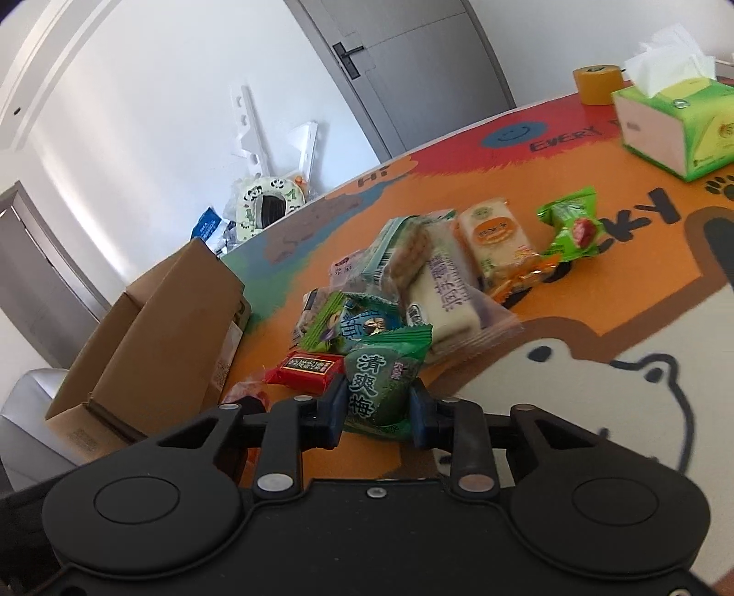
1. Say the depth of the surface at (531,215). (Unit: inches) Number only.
9.6
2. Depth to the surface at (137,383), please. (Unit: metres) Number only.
0.184
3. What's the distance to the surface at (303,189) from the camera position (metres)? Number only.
1.661
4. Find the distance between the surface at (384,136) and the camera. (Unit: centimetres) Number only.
175.4
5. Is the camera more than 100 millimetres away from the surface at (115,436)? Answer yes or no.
yes
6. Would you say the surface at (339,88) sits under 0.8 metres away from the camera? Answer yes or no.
no
